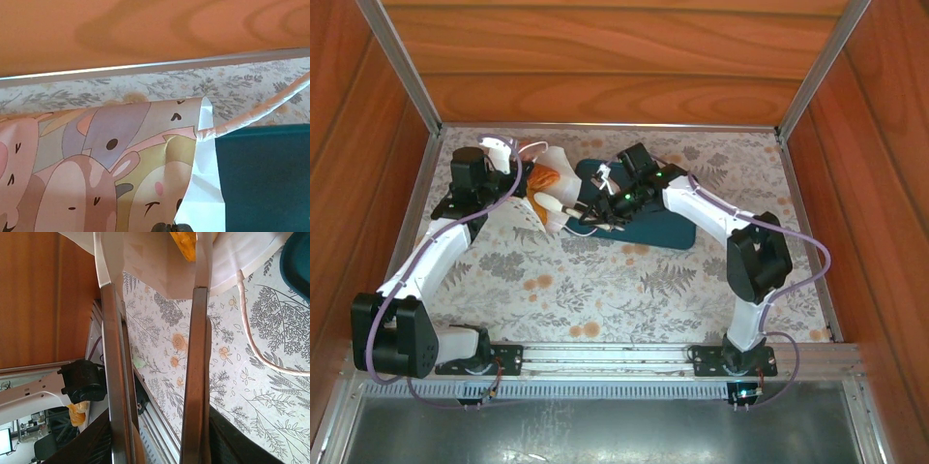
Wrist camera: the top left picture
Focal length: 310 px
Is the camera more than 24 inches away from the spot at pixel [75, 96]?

no

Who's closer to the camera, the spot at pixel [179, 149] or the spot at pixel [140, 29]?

spot at pixel [179, 149]

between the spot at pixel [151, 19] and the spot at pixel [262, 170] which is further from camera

spot at pixel [151, 19]

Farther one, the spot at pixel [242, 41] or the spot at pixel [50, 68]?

spot at pixel [242, 41]

